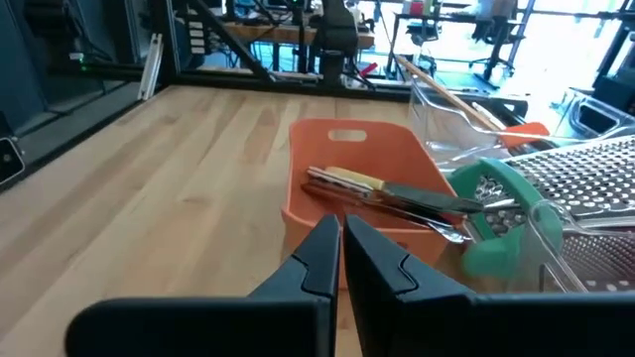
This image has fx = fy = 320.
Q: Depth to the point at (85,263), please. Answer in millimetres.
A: That's 282 millimetres.
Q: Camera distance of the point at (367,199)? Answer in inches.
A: Roughly 12.3 inches.
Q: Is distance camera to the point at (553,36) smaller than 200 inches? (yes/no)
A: yes
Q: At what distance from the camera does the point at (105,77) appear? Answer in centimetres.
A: I'd say 73.6 centimetres.
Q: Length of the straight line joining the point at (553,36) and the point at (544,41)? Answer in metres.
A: ~0.091 metres
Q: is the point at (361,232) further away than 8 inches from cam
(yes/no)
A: no
